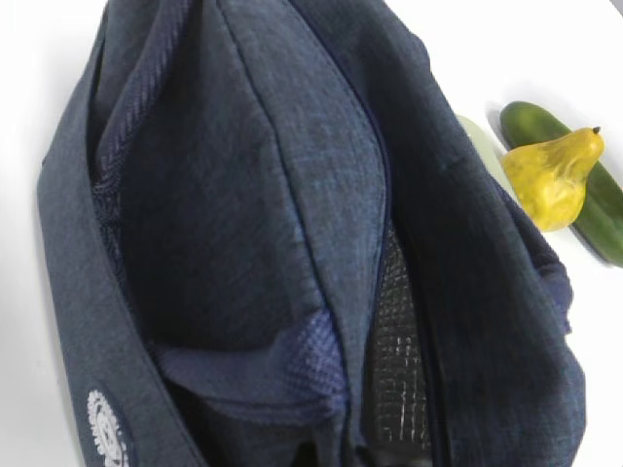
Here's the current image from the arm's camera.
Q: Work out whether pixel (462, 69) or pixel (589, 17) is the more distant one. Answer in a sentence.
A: Pixel (589, 17) is further.
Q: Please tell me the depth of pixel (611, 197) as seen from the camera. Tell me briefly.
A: Depth: 42 cm.
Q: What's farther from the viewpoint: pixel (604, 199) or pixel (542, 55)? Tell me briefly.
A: Pixel (542, 55), by depth.
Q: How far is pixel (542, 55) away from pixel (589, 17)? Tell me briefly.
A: Approximately 15 cm.
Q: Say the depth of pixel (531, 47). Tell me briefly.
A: Depth: 55 cm.
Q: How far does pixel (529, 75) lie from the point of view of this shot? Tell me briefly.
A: 53 cm, roughly.
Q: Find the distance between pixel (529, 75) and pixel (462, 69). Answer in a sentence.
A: They're about 9 cm apart.
